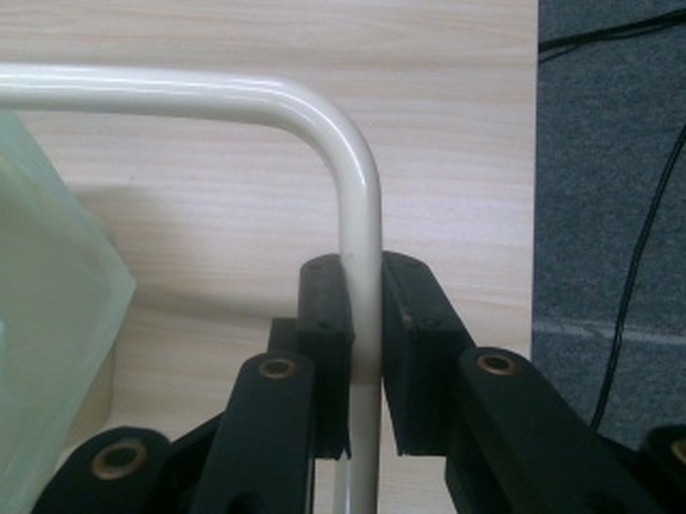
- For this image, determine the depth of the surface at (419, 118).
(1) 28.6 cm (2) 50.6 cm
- (1)
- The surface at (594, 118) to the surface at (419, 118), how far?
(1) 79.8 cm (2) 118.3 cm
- (1)
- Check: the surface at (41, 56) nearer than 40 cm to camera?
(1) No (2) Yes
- (2)
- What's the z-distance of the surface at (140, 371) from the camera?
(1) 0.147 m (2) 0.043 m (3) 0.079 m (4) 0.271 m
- (4)
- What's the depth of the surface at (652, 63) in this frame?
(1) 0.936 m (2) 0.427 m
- (1)
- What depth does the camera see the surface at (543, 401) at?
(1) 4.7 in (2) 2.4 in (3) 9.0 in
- (2)
